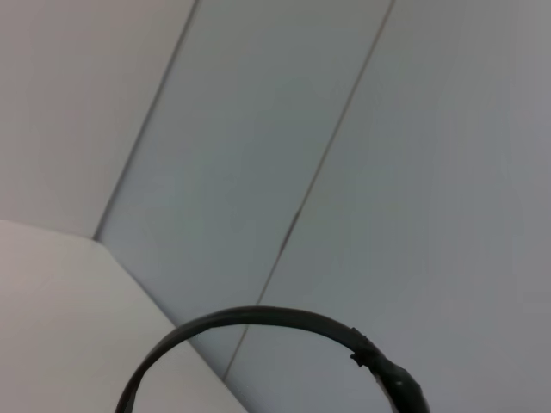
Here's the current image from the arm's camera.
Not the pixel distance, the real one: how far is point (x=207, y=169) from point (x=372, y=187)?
25.8 centimeters
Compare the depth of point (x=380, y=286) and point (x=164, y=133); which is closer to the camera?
Point (x=380, y=286)
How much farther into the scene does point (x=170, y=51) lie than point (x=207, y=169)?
10.7 centimeters
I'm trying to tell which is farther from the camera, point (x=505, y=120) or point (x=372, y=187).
Point (x=372, y=187)
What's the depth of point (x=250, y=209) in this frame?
60.3 centimeters
